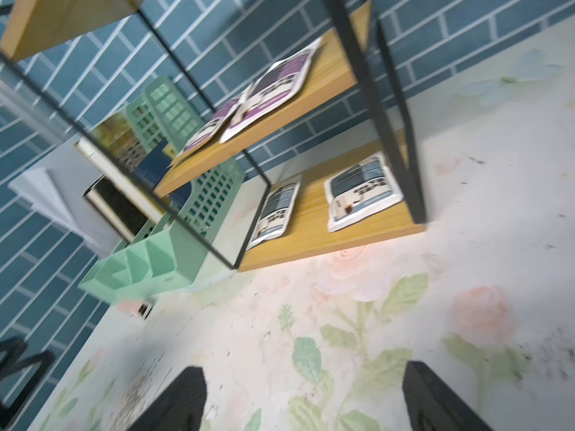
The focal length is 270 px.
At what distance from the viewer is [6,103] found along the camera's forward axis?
70.6 centimetres

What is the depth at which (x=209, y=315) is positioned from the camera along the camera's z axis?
0.413m

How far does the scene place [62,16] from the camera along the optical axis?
0.269 metres

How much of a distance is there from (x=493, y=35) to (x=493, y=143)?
0.780 ft

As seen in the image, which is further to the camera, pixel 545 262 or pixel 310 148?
pixel 310 148

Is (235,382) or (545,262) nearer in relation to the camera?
(545,262)

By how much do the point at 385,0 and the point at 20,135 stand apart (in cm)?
89.8

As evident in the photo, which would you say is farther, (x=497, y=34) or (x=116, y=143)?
(x=116, y=143)

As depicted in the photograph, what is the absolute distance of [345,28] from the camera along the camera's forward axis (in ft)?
0.589

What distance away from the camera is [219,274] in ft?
1.550

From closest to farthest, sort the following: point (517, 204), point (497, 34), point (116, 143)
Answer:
point (517, 204) → point (497, 34) → point (116, 143)

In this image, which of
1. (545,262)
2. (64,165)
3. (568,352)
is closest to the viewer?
(568,352)

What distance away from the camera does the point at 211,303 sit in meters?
0.431

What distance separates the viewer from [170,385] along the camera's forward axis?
83 mm

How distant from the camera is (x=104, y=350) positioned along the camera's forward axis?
0.546 metres

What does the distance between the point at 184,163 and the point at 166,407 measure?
289 mm

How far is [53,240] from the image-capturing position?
709mm

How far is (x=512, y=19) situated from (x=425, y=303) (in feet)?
1.472

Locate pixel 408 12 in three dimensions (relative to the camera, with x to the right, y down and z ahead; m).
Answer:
(0.194, -0.302, 0.429)

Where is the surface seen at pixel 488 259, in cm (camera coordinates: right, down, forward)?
(17.6, 3.7, 22.7)

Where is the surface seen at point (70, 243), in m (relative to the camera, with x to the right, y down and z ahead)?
(-0.578, 0.072, 0.733)

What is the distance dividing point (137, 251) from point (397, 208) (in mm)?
532

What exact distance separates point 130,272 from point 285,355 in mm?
452
